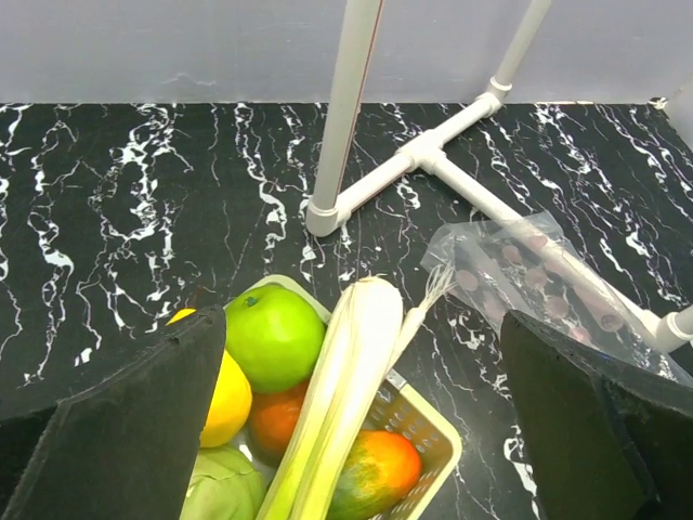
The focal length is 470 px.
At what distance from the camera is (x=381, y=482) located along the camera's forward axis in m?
0.341

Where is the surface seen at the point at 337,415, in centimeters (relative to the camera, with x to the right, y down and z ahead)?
(-0.6, 9.9, 29.9)

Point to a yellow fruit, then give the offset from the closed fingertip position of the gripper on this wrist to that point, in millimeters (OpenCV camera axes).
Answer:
[225, 402], offset (-80, 70, 146)

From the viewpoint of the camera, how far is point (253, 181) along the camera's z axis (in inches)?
22.20

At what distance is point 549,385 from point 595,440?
0.90 inches

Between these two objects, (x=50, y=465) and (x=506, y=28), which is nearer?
(x=50, y=465)

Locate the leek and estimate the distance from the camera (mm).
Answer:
(351,369), 312 mm

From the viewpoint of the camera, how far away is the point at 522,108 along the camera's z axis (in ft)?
2.433

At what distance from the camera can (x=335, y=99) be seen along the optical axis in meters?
0.380

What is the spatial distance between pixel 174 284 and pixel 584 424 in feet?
1.436

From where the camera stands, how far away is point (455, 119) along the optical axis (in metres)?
0.647

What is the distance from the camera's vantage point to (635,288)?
0.563m

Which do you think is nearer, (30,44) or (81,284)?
(81,284)

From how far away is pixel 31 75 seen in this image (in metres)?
0.552

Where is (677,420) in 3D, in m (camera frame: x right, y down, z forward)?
(0.047, 0.023, 0.064)

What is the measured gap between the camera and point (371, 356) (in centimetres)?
31.5

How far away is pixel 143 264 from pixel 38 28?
11.27 inches

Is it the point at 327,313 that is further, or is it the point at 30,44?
the point at 30,44

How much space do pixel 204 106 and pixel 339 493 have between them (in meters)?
0.502
